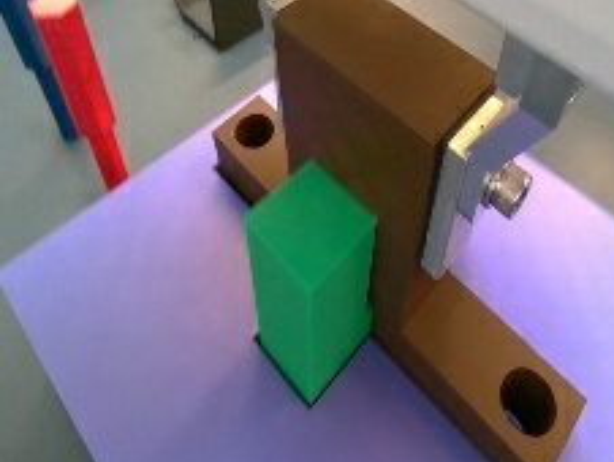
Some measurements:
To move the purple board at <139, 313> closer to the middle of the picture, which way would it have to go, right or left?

right

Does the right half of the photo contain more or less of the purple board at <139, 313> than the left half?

less

